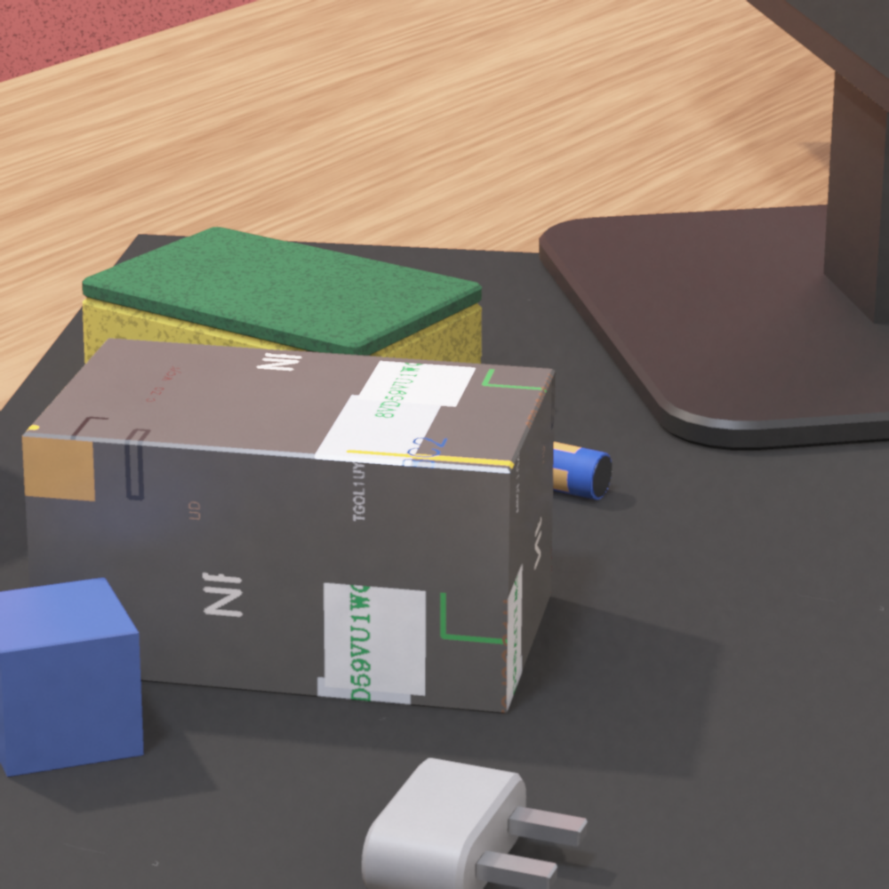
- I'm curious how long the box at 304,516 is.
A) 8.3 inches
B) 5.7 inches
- B
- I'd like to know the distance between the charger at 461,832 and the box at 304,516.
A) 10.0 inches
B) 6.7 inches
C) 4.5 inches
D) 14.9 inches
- C
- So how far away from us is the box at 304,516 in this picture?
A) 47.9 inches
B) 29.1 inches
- B
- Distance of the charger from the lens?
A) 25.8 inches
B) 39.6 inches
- A
